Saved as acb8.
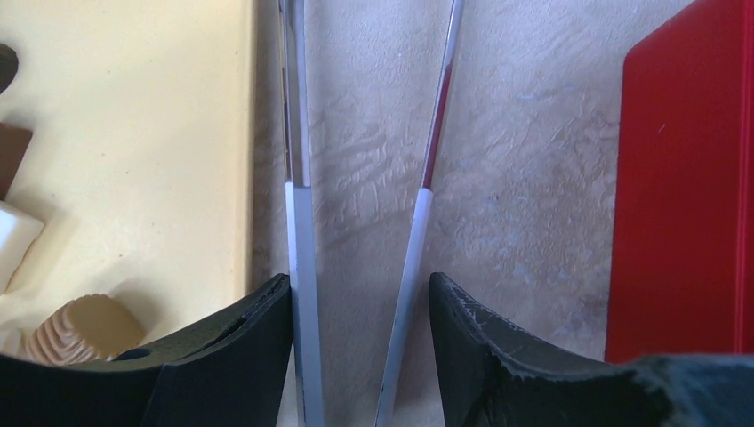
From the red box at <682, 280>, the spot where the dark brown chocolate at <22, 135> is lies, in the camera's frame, 9.3 inches left, 2.0 inches up and 1.2 inches forward.
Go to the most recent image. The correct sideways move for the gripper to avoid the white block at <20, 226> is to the right.
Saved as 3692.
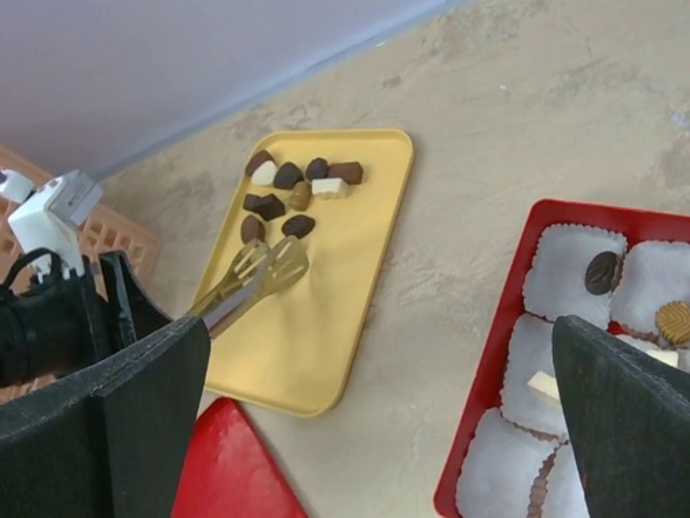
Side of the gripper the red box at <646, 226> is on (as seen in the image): right
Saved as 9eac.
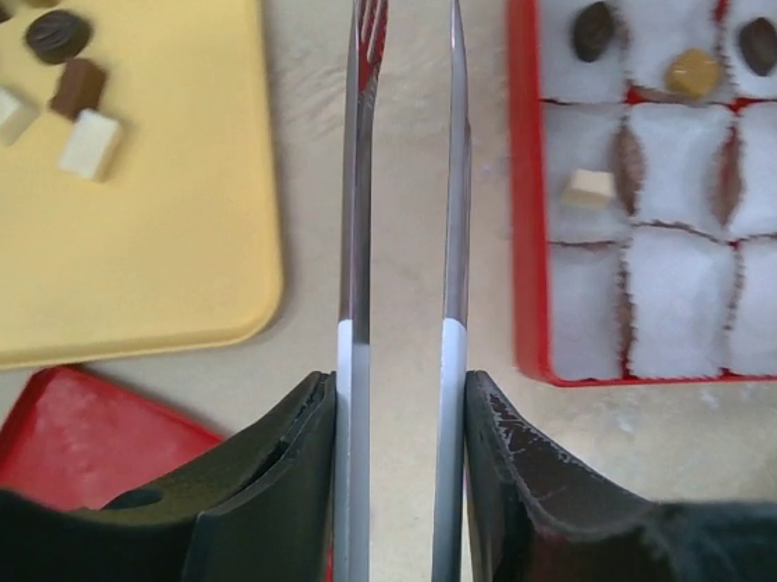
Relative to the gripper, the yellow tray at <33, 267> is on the left.
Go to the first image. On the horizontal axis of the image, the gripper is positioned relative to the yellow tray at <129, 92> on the right.
